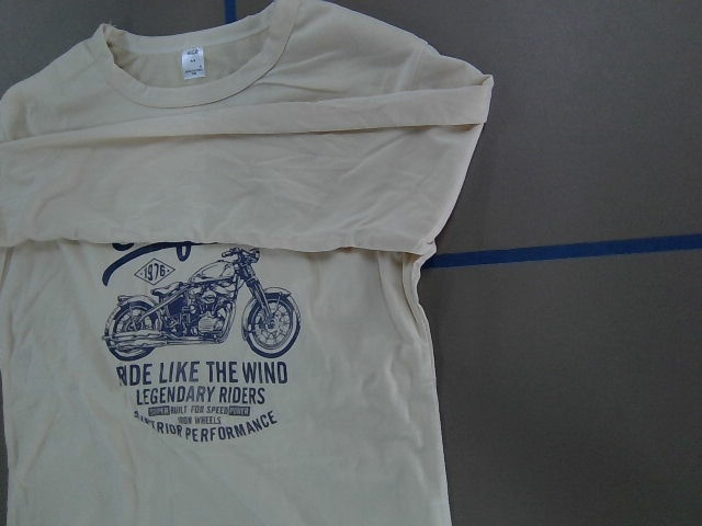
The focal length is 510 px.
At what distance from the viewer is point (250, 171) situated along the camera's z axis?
1.356 ft

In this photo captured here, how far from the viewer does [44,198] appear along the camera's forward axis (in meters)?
0.460

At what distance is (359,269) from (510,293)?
0.111m

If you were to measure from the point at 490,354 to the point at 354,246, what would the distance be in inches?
4.94

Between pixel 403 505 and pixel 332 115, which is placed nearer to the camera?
pixel 403 505

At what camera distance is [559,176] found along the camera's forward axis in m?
0.360

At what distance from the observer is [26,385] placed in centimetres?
45.5

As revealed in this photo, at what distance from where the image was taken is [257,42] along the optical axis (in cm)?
42.4

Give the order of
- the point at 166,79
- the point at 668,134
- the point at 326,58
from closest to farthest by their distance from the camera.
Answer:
the point at 668,134 → the point at 326,58 → the point at 166,79

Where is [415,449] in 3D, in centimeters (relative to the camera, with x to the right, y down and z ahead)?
(4.5, 13.7, 36.8)

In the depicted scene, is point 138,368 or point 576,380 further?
point 138,368

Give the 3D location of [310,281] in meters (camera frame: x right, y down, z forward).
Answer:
(-0.032, 0.015, 0.395)

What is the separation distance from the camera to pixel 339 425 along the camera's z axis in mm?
382

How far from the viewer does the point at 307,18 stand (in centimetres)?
40.5

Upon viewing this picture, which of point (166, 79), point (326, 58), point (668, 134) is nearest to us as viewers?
point (668, 134)

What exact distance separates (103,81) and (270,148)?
0.585 ft

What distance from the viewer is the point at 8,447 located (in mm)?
457

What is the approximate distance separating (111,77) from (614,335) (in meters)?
0.462

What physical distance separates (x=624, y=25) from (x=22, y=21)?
0.536m

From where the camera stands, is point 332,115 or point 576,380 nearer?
point 576,380

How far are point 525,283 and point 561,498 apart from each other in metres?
0.149

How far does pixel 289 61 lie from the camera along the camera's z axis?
1.357ft

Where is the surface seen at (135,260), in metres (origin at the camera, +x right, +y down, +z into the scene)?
(-0.187, -0.001, 0.438)
